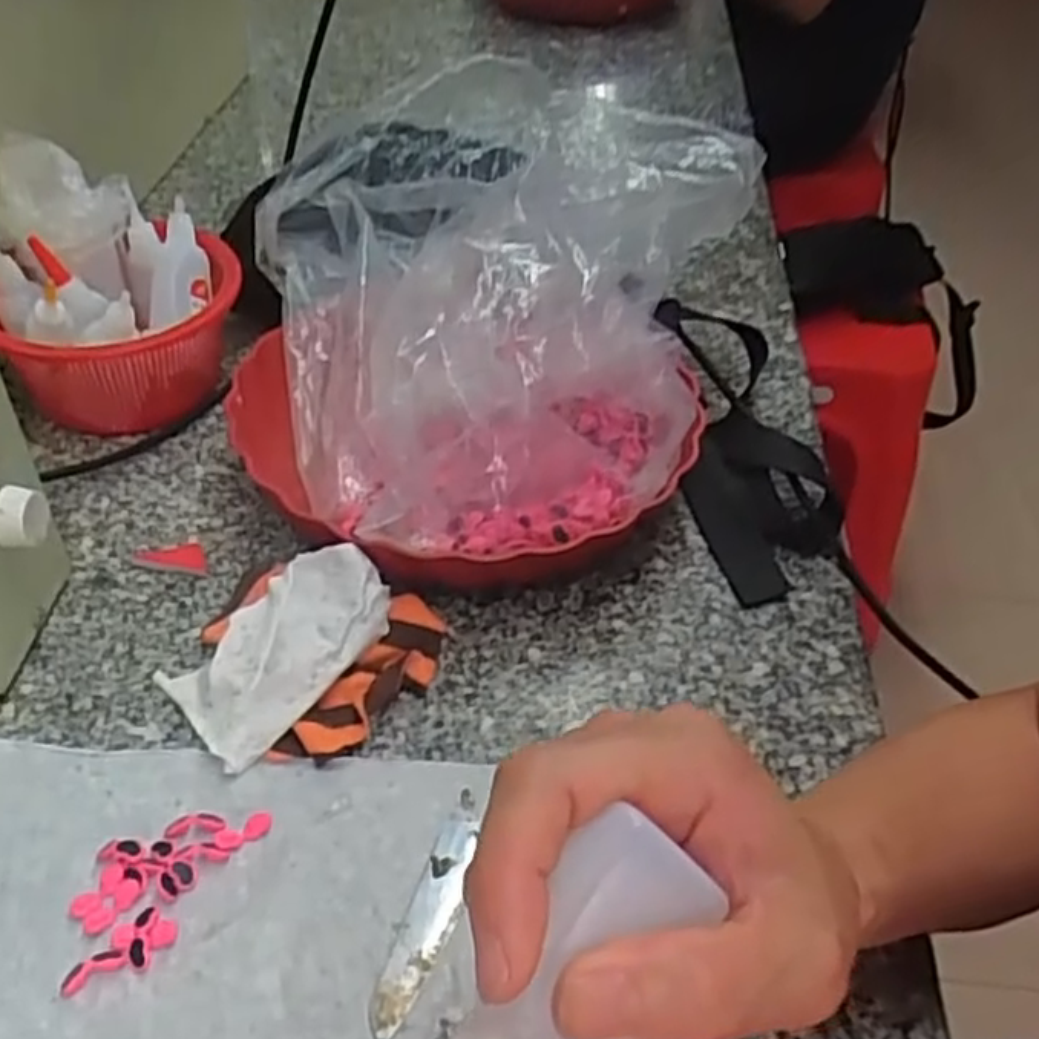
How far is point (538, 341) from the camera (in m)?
0.500
